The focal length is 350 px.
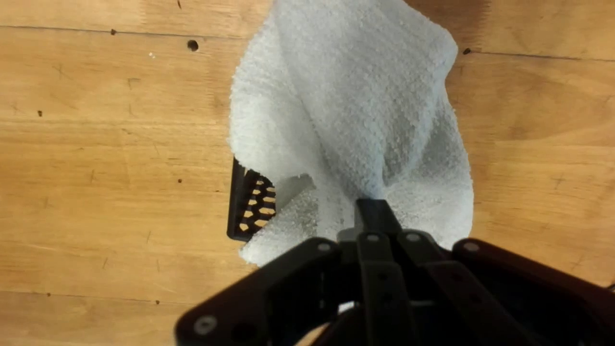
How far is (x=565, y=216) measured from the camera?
360mm

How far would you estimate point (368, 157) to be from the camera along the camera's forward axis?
162 millimetres

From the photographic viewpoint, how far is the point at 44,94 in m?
0.334

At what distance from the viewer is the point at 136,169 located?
36.2 centimetres

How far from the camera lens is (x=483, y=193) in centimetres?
35.4

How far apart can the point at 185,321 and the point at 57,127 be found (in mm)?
349

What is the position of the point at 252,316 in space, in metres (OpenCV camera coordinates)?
(-0.014, 0.036, 0.089)

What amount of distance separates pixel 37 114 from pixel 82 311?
254 mm

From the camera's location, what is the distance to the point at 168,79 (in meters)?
0.323

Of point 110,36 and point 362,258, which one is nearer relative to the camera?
point 362,258

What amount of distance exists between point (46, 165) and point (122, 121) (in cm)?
10.2

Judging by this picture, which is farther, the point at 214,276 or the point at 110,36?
the point at 214,276

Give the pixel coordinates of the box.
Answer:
(235, 206)

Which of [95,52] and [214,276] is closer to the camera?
[95,52]

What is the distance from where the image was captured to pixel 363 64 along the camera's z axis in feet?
0.526

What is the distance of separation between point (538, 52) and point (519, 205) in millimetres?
149

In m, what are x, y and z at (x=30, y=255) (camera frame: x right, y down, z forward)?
(-0.325, 0.095, 0.413)

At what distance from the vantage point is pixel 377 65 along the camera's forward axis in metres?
0.160
